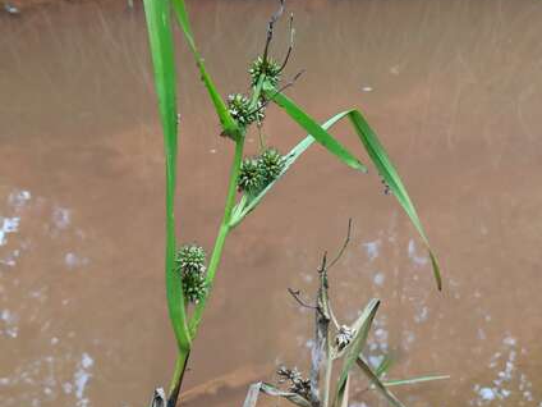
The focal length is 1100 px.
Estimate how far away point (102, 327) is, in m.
1.194
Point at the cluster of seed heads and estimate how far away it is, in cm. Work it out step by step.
Location: (192, 271)
Edges: (189, 245), (196, 302)
Span in the image = √((196 - 189)² + (302 - 245)²) = 57 px
True span ≈ 4.2 cm
Depth = focal length · true span / span in the image = 1100 · 4.2 / 57 = 81.1 cm
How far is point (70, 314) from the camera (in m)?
1.212
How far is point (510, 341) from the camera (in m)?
1.167
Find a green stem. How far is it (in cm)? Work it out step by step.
Location: (220, 236)
Edges: (192, 338), (243, 133)
Span in the image = √((243 - 192)² + (338 - 133)²) = 211 px
True span ≈ 15.6 cm
Depth = focal length · true span / span in the image = 1100 · 15.6 / 211 = 81.3 cm
